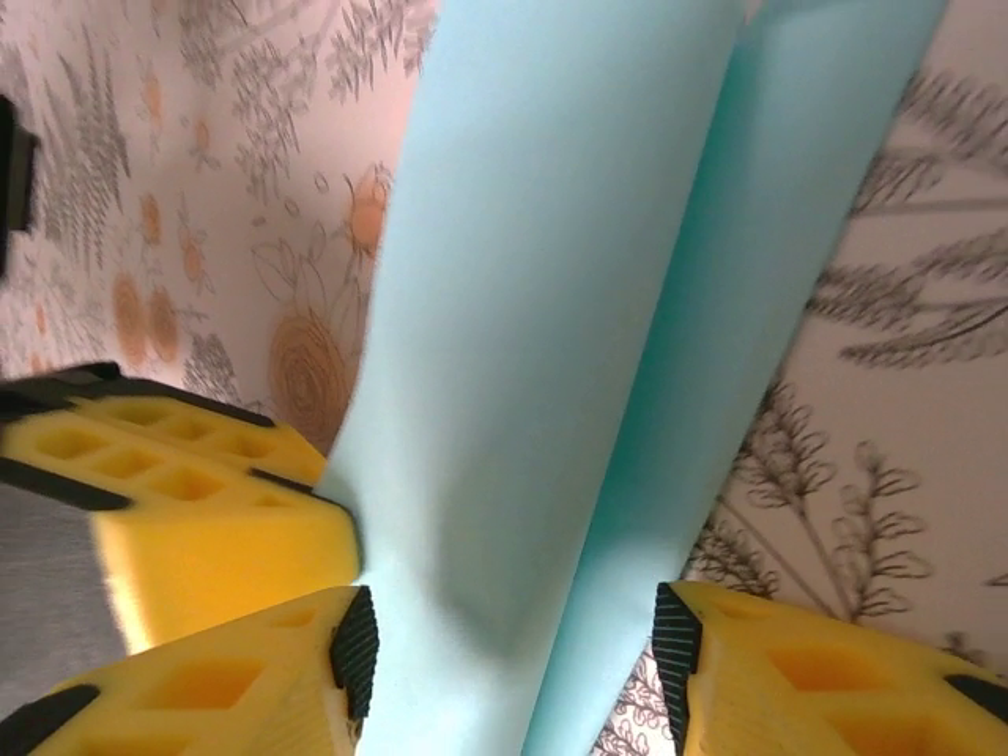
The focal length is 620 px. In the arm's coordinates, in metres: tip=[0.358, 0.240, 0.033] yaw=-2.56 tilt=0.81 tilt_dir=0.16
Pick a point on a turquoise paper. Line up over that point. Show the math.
Turquoise paper: pixel (821, 70)
Spot straight below the gripper: (552, 591)
Error right in the image ≈ 0.034 m
Error up in the image ≈ 0.074 m
Image right, in the arm's axes = (cos(yaw), sin(yaw)) = (cos(-2.56), sin(-2.56)) = (-0.836, -0.549)
Image up, in the arm's axes = (-sin(yaw), cos(yaw)) = (0.549, -0.836)
Move = error right × image right + error up × image up = 0.034 × (-0.836, -0.549) + 0.074 × (0.549, -0.836) = (0.012, -0.081) m
Goal = tip + move = (0.358, 0.240) + (0.012, -0.081) = (0.370, 0.159) m
Length of the move = √(0.012² + (-0.081)²) = 0.082 m
Lined up before moving (within 0.02 m)? 0.082 ≥ 0.02, so no
